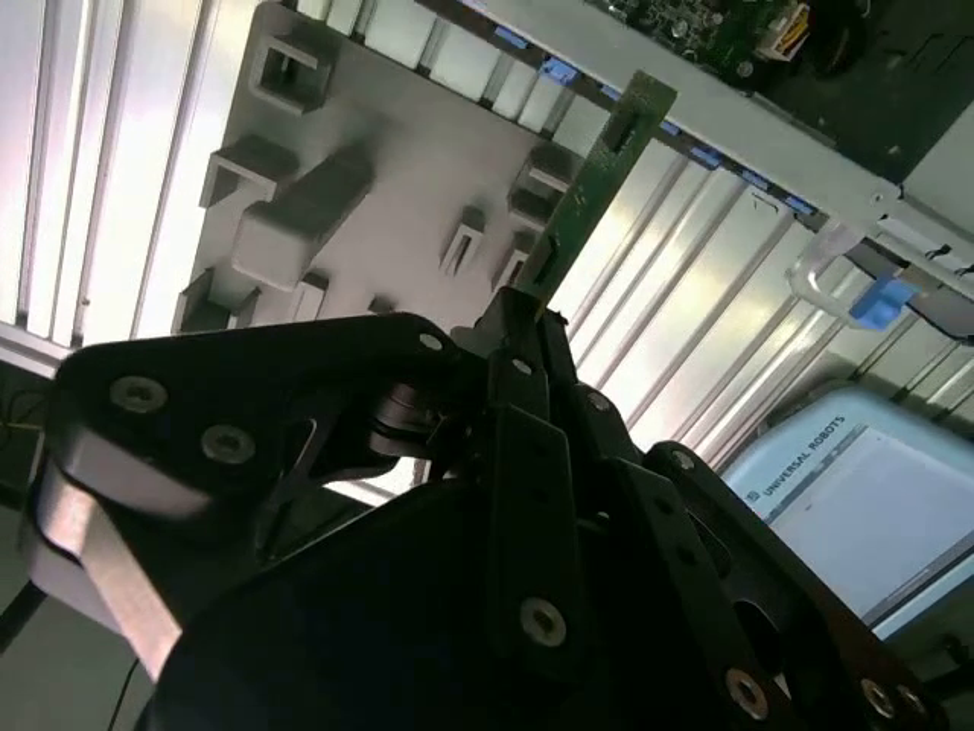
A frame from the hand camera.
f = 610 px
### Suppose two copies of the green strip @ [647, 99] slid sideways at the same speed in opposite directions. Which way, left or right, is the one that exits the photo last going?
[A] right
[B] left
B

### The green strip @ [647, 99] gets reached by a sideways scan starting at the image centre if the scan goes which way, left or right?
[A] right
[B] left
A

